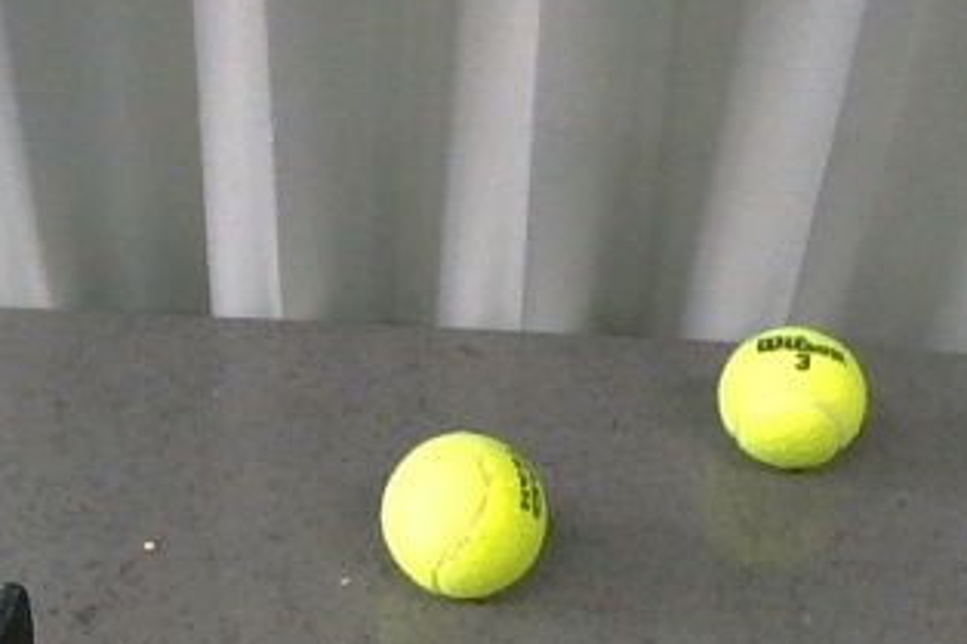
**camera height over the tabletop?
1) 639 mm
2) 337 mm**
2)

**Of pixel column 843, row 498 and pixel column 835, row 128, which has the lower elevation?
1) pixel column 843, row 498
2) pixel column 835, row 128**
1)

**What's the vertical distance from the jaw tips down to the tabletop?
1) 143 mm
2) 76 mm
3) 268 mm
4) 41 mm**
3)

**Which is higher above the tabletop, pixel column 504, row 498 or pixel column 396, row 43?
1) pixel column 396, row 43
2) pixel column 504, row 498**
1)

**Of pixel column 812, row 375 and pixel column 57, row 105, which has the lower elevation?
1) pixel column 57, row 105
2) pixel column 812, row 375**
2)

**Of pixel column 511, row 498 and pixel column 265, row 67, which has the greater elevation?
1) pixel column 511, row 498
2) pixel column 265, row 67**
2)

